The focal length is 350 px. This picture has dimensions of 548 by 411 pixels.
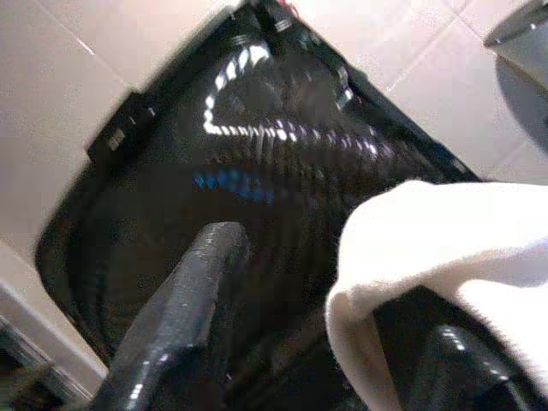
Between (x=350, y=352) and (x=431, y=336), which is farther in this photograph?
(x=350, y=352)

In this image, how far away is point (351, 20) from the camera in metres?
0.726

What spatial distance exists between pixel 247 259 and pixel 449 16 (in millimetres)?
811

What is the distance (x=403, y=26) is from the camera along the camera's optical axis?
0.711m

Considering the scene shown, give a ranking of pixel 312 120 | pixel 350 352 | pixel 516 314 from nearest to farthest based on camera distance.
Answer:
1. pixel 516 314
2. pixel 350 352
3. pixel 312 120

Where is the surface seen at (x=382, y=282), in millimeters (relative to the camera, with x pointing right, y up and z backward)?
(22, -15, -72)

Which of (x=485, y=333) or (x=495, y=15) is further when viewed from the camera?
(x=495, y=15)

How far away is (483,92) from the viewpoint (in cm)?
70.1

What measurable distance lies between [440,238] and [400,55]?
2.507 feet

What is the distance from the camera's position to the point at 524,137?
27.69 inches

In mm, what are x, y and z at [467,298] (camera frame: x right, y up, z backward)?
(36, -16, -64)

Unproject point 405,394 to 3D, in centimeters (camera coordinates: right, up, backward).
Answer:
(2.9, -4.1, -7.8)

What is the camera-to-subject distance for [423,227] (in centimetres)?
7.7

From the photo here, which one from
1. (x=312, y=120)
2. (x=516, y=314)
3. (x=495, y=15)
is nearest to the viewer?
(x=516, y=314)

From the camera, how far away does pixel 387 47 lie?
0.723 m

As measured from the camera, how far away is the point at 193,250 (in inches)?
3.15

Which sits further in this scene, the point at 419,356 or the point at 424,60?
the point at 424,60

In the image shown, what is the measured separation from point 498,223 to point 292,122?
1.045 ft

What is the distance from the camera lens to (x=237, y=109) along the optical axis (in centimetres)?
38.6

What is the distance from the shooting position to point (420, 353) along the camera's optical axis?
70 millimetres

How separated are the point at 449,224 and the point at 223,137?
33.3cm

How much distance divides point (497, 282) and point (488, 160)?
2.567ft
